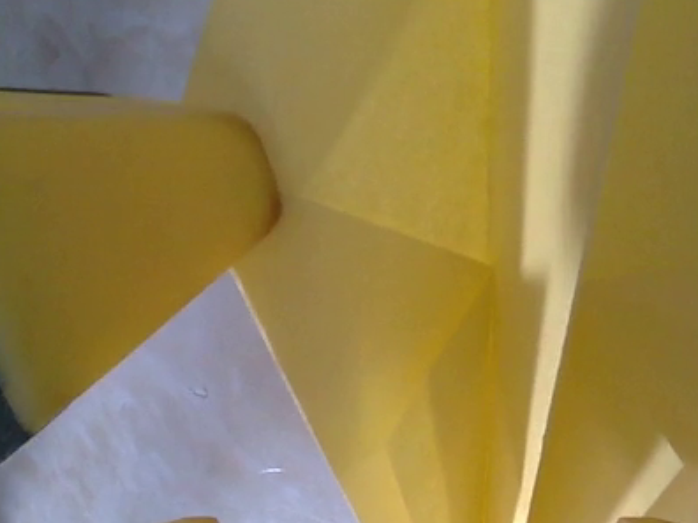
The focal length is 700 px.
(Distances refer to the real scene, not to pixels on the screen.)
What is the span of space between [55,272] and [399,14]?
2.01 inches

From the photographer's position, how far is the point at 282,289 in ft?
0.32

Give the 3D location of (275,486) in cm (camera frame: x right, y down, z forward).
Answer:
(-2.0, 6.2, 19.1)

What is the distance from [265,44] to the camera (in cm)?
9.1

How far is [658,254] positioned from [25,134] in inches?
2.95

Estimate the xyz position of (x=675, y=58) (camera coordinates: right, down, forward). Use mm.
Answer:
(40, -25, 82)

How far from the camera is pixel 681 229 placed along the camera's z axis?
0.282 ft

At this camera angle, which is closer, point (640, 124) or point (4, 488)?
point (640, 124)

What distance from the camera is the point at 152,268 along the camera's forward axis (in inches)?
3.20

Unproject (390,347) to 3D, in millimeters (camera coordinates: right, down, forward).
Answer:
(6, 13, 100)

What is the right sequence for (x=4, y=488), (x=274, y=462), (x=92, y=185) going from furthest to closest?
(x=4, y=488)
(x=274, y=462)
(x=92, y=185)

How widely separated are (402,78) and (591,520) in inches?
2.67

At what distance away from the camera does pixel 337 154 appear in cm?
9.2

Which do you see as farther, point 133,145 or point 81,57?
point 81,57

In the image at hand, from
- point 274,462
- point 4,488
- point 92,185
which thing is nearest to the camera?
point 92,185

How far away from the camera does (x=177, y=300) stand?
84 mm

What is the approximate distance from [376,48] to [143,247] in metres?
0.04

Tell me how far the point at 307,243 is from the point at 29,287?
1.39 inches

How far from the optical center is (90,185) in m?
0.08

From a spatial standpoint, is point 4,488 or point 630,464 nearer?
point 630,464

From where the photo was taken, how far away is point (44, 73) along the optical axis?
0.22 m

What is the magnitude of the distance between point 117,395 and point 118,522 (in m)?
0.05

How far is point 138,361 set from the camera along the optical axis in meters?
0.22
